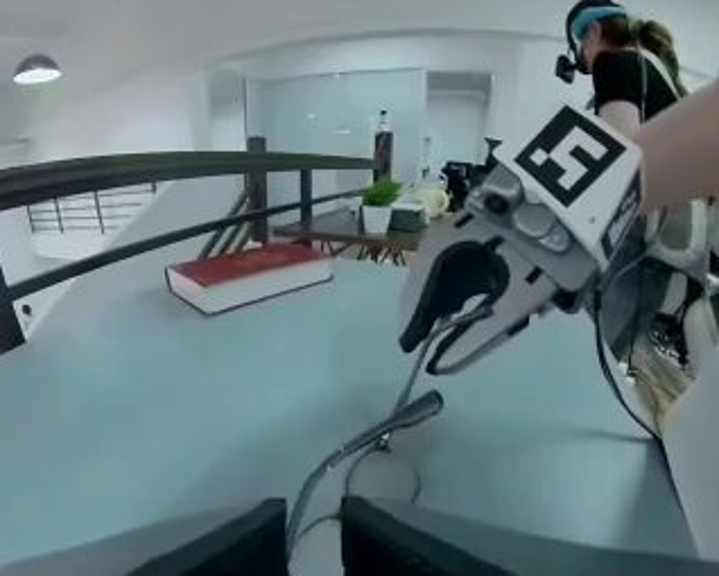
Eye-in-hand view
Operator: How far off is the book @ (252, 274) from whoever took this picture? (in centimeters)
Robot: 55.2 cm.
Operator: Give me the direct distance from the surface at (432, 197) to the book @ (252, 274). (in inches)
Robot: 55.9 in.
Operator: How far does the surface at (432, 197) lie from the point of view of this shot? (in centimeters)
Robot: 177.6 cm.
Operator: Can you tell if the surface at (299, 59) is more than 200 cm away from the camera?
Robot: Yes.
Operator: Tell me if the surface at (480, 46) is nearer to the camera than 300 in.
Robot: Yes.
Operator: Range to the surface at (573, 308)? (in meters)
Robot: 0.228 m.
